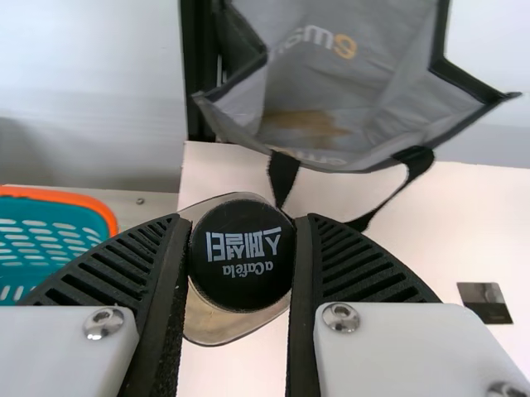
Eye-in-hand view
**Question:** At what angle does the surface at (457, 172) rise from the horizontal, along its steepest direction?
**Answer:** approximately 0°

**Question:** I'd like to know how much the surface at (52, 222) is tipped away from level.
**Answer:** approximately 83°

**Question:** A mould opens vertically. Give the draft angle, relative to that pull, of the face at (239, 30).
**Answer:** approximately 9°

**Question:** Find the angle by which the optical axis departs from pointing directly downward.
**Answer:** approximately 32°

